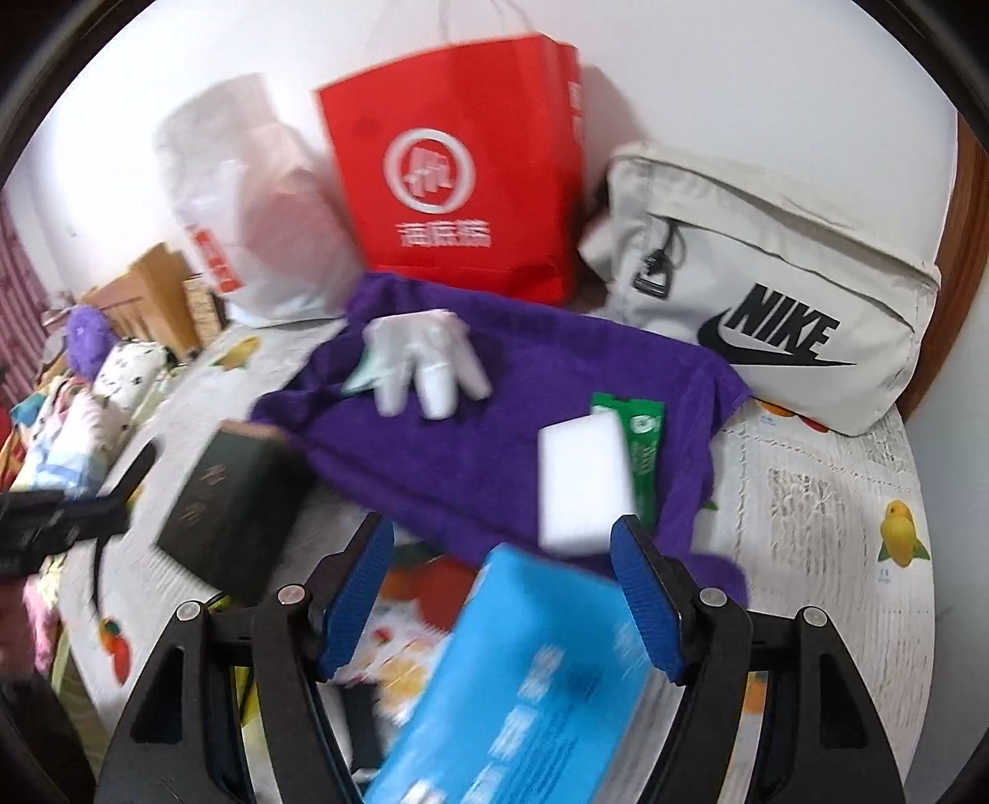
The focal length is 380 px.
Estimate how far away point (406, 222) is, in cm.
33.4
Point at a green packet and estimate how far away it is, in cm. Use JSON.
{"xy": [640, 417], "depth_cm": 27.3}
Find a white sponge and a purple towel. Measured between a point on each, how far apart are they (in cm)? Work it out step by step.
White sponge: pixel (585, 475), depth ~ 20.8 cm
Purple towel: pixel (458, 481), depth ~ 25.6 cm
Difference across the image ~ 7.7 cm
Depth difference = 25.6 - 20.8 = 4.8 cm
Total distance = sqrt(difference across the image**2 + depth difference**2) = sqrt(7.7**2 + 4.8**2) = 9.1 cm
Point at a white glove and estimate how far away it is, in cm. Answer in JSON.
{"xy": [427, 344], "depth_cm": 26.5}
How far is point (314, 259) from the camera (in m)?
0.368
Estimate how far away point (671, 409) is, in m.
0.271
